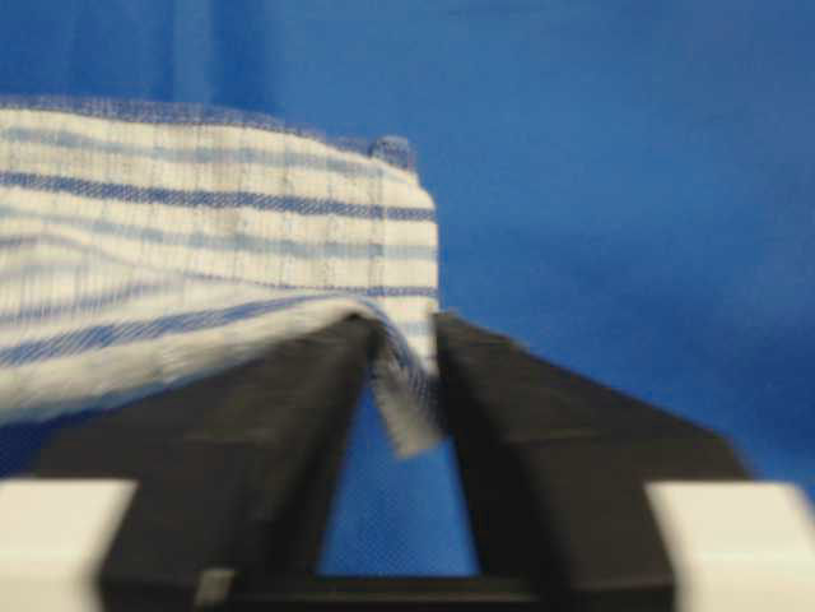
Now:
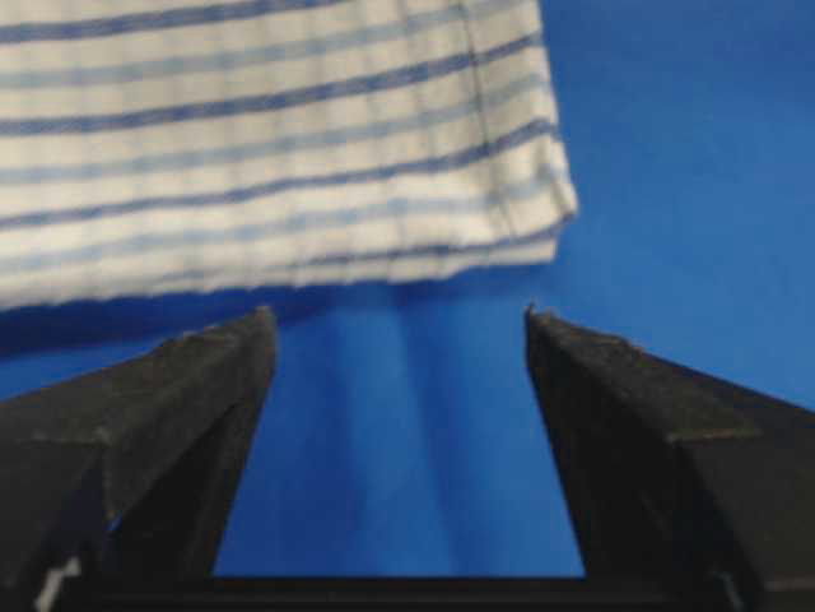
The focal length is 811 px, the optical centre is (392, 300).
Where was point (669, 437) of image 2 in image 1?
on the gripper
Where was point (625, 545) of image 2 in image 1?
on the gripper
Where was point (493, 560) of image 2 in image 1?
out of view
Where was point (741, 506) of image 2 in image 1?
on the gripper
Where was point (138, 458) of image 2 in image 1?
on the gripper
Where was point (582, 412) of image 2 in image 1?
on the gripper
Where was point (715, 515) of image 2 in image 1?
on the gripper
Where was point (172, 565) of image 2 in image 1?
on the gripper
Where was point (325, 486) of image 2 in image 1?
out of view
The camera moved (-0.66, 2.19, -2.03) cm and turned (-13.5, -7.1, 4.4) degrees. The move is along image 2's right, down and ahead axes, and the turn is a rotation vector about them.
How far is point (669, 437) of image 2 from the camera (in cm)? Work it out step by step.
Same point in image 1: it moves with the camera, so can't triangulate
Depth ≈ 9.4 cm
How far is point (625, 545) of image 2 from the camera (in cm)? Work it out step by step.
Same point in image 1: it moves with the camera, so can't triangulate
Depth ≈ 12.3 cm
